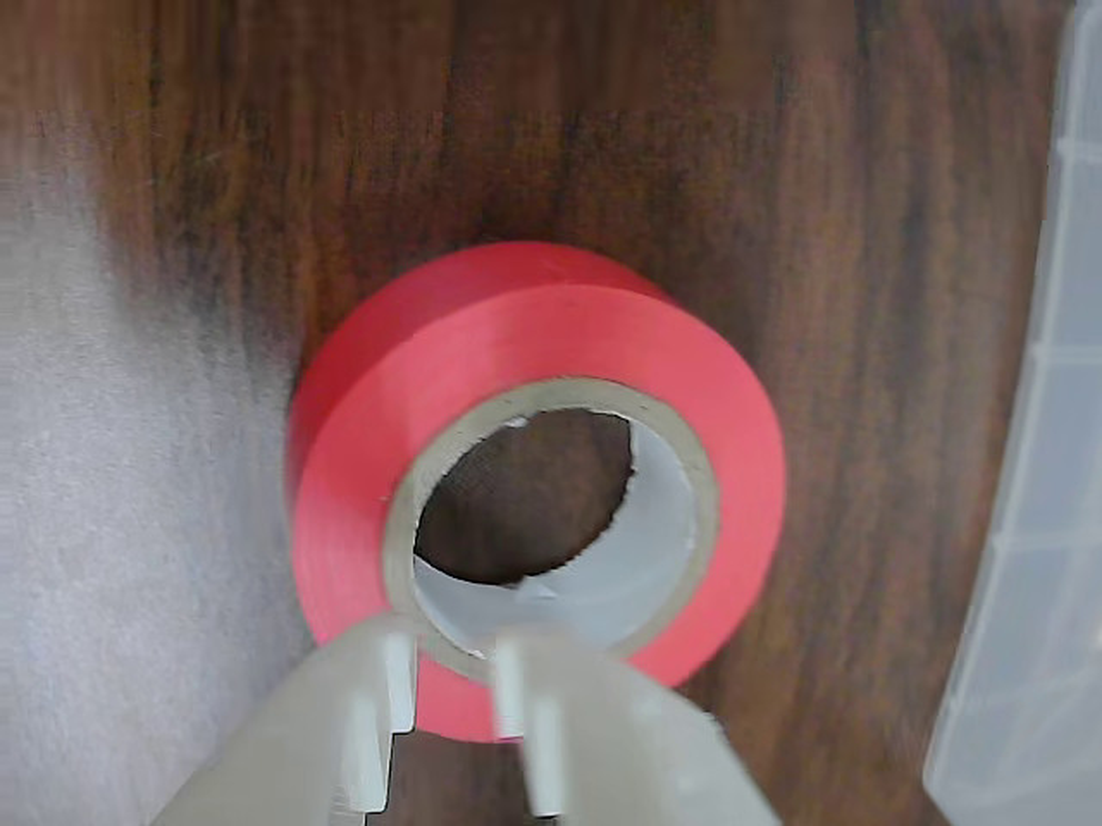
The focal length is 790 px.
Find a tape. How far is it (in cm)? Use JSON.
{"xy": [500, 334], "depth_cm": 8.9}
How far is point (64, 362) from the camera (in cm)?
9.6
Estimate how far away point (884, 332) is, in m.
0.127
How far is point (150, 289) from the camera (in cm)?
9.6
